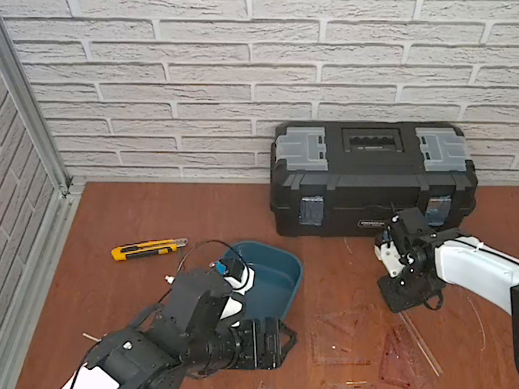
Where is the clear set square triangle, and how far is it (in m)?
(324, 351), 0.954 m
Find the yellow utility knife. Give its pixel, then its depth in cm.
(142, 248), 109.7 cm
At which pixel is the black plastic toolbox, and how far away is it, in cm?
(401, 179), 99.9 cm
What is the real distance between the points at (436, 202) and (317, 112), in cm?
32.2
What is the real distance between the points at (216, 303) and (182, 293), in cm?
4.0
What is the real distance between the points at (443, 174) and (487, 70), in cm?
23.8
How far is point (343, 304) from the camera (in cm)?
102.5
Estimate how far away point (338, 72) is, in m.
1.047
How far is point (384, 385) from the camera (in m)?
0.921
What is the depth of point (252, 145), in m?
1.183
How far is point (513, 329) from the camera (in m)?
0.583
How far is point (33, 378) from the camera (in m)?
0.927
